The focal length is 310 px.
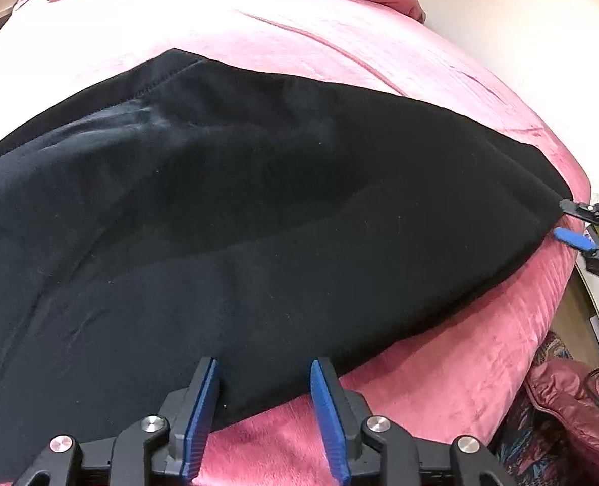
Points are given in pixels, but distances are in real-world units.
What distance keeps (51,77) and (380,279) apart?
379 millimetres

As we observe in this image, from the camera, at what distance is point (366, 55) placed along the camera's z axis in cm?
42.5

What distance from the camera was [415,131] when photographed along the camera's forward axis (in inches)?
9.95

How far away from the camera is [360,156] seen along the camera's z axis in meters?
0.208

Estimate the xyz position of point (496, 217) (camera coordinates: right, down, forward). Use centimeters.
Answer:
(18.8, -3.0, 25.4)

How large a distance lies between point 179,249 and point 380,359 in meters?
0.129

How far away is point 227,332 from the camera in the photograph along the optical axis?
4.75 inches

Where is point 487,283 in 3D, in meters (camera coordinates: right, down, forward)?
(0.154, 0.028, 0.219)

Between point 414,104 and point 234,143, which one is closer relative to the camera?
point 234,143

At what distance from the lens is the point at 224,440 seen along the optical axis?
0.122 meters

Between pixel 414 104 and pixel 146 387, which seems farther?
pixel 414 104

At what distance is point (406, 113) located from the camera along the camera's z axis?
0.258m

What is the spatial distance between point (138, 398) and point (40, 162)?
0.424 feet

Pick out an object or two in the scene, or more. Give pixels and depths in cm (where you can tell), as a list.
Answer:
- maroon jacket (598, 424)
- pink bed cover (271, 20): 41.8 cm

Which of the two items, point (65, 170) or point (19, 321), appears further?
point (65, 170)

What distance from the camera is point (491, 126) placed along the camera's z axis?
46.0cm

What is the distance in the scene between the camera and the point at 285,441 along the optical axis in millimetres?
129

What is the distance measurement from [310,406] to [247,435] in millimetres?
35
